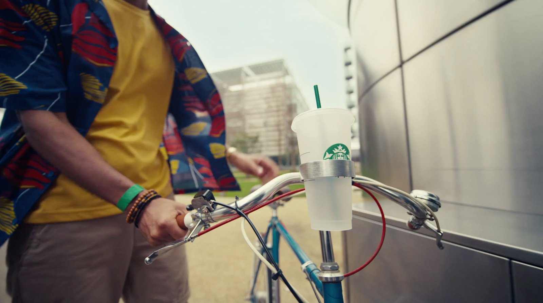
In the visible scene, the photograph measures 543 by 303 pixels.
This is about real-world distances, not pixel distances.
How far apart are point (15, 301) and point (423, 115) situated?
1823mm

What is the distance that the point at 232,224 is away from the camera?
524 cm

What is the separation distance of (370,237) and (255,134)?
2232cm

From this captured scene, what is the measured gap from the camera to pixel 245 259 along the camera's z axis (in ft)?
10.6

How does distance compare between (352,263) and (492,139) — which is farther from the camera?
(352,263)

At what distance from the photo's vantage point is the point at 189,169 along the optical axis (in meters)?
1.31

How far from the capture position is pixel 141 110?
96 centimetres

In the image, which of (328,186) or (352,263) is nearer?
(328,186)

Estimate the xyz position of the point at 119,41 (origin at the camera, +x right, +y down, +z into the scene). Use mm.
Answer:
(-585, -425, 927)

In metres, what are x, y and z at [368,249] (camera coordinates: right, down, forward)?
(0.47, 0.47, 1.16)

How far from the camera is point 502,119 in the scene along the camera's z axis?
934 millimetres

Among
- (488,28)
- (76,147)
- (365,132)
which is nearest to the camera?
(76,147)

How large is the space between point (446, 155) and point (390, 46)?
79 cm

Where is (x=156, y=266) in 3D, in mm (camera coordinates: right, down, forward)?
(-489, 491, 1024)

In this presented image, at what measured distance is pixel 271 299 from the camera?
1.52m

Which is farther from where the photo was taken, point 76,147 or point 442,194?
point 442,194

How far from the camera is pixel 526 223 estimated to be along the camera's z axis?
30.5 inches

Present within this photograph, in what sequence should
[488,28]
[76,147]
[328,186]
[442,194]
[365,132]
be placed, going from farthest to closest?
[365,132], [442,194], [488,28], [76,147], [328,186]

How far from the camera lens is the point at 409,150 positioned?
1.43 metres

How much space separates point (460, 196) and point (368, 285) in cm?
60

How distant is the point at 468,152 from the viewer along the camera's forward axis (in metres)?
1.07

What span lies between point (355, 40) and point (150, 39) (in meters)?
1.77

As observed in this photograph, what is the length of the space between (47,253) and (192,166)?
663 mm
